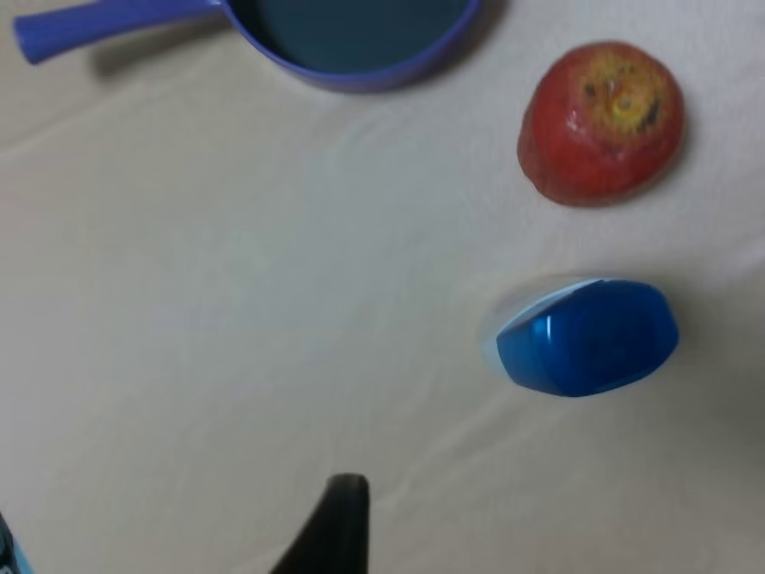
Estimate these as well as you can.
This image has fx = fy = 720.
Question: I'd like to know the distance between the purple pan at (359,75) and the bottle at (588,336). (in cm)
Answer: 20.1 centimetres

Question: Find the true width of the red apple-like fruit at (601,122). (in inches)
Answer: 2.7 inches

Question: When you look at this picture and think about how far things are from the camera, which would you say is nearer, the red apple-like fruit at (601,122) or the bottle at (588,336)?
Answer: the bottle

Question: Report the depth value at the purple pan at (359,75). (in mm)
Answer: 367 millimetres

